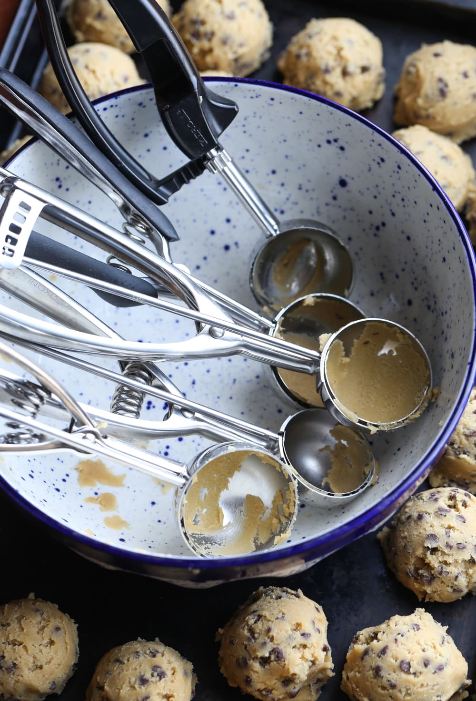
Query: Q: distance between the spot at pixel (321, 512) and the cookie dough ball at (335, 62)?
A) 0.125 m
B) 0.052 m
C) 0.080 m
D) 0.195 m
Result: D
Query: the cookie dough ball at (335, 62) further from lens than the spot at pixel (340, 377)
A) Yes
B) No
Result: A
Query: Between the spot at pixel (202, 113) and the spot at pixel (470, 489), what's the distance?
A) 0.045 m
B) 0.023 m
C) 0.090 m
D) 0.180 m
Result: D
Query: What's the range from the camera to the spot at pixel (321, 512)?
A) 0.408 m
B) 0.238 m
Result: A
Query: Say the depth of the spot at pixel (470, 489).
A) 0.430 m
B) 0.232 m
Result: A
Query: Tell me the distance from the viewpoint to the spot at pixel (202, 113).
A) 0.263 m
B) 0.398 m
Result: B
